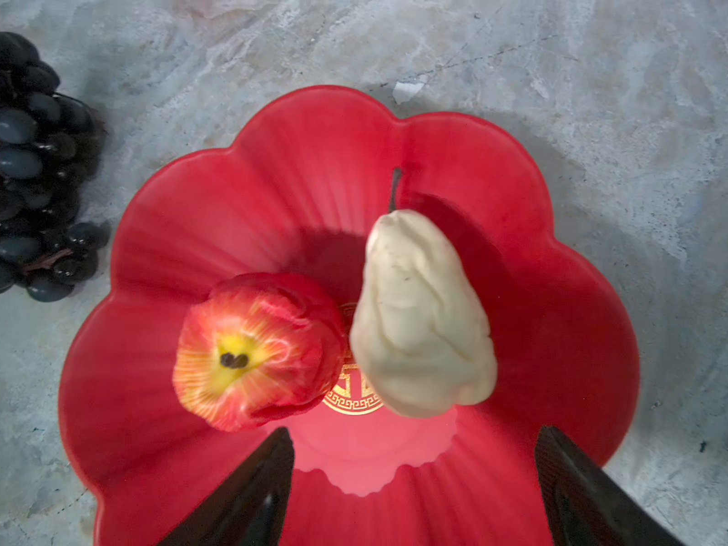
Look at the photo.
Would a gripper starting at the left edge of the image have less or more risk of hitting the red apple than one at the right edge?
more
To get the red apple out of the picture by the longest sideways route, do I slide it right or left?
right
